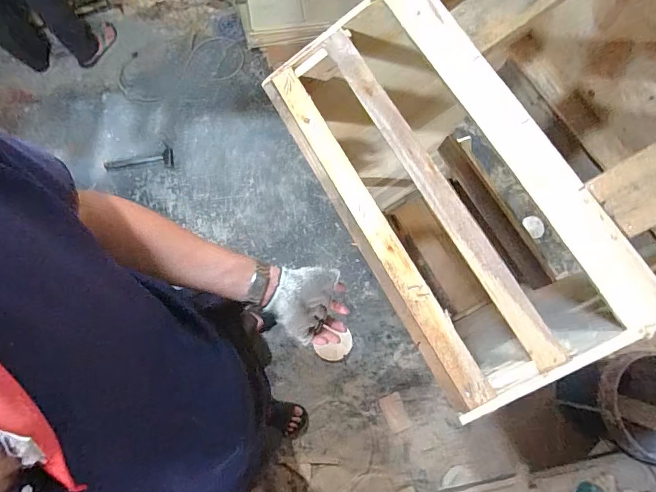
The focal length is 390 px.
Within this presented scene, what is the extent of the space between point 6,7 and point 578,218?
2.13 metres

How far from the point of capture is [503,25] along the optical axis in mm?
449

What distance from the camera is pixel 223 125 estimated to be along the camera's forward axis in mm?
1611

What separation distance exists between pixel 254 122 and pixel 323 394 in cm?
110.7

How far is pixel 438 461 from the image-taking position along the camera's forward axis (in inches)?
49.85

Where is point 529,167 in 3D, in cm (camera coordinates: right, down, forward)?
(22.7, -8.8, 43.5)

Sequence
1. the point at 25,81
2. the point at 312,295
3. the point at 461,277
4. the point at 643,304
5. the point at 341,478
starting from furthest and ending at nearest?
1. the point at 25,81
2. the point at 461,277
3. the point at 341,478
4. the point at 312,295
5. the point at 643,304

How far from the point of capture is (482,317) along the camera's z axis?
1.28 metres

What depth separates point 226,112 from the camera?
163.1 centimetres

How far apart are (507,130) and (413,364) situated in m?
1.06

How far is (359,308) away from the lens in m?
1.41

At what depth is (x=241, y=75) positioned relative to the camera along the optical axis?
1653 mm

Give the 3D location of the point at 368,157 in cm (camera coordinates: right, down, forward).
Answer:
(9.8, -21.4, 93.7)

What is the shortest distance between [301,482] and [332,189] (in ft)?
3.59

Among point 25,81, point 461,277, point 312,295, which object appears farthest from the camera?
point 25,81

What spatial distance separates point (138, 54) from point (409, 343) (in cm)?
166.3

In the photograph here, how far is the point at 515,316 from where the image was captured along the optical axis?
0.42 m

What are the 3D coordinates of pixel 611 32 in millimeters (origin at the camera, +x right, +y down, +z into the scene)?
(433, -327, 590)

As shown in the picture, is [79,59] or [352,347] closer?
[352,347]

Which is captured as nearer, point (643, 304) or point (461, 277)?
point (643, 304)

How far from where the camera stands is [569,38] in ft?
2.26

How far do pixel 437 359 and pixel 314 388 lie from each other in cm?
95.6

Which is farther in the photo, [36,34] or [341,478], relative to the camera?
[36,34]
